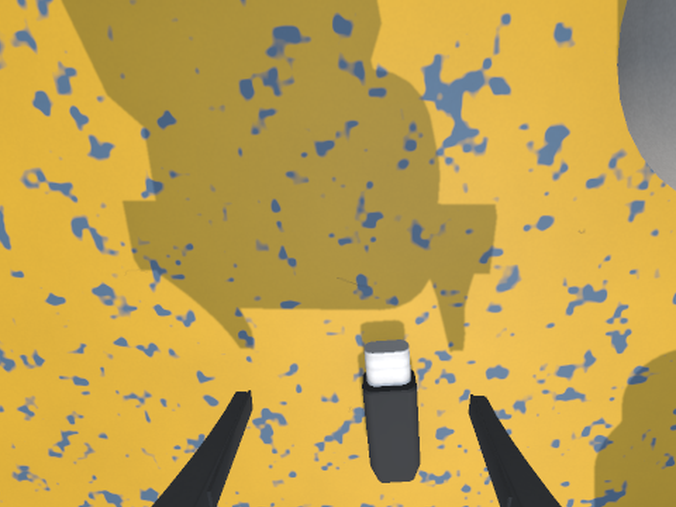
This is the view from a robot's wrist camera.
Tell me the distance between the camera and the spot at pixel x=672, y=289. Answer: Roughly 9.9 centimetres from the viewpoint.
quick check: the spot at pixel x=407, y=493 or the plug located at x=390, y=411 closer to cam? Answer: Looks like the plug located at x=390, y=411.
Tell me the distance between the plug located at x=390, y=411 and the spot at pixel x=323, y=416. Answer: I'd say 2.6 centimetres.
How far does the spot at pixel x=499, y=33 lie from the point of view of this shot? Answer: Somewhere near 7.9 centimetres.
